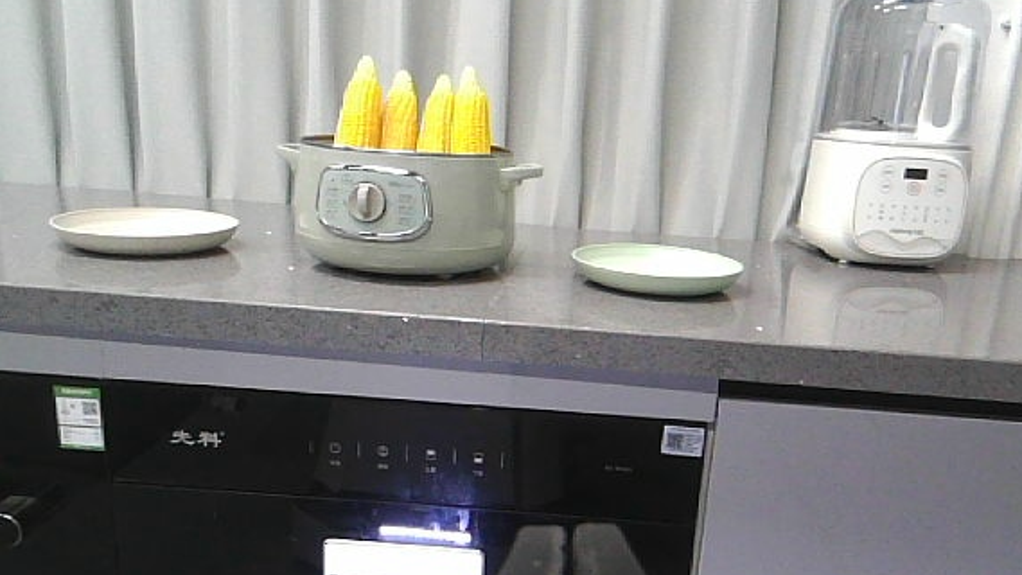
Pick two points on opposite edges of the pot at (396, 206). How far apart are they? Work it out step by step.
Actual size ≈ 24.0 cm
Edges: (293, 199), (515, 216)
Size in pixels = √((515 − 293)² + (216 − 199)²) = 223 px
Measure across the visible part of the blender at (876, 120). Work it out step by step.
Actual size ≈ 21.4 cm
Edges: (822, 114), (968, 132)
Size in pixels = √((968 − 822)² + (132 − 114)²) = 147 px
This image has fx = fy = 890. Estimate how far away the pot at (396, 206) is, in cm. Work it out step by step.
Depth = focal length × actual size / size in pixels = 890 × 24.0 / 223 = 95.8 cm
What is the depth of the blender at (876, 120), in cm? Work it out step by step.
Depth = focal length × actual size / size in pixels = 890 × 21.4 / 147 = 129.6 cm
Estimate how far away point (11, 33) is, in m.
1.381
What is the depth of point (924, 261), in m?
1.236
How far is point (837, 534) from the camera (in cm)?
88.2
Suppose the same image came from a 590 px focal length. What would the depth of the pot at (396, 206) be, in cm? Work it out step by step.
Depth = focal length × actual size / size in pixels = 590 × 24.0 / 223 = 63.5 cm
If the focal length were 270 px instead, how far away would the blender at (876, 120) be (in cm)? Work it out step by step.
Depth = focal length × actual size / size in pixels = 270 × 21.4 / 147 = 39.3 cm
